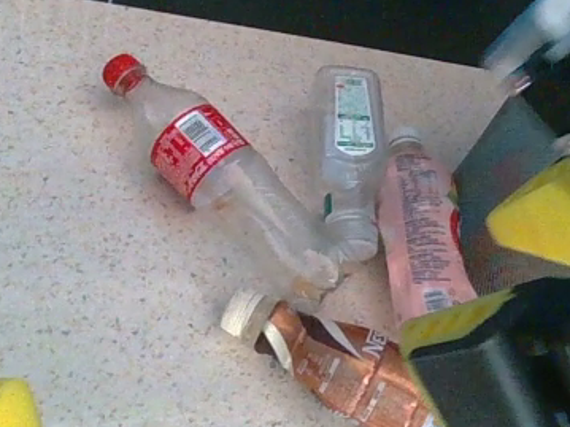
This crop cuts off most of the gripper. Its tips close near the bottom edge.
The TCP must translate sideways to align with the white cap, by 2.4 inches left.
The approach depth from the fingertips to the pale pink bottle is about 12.8 inches.
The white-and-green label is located 15.9 inches from the end effector's fingertips.
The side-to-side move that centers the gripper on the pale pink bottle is 2.4 inches right.
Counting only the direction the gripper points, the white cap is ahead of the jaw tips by 9.8 inches.
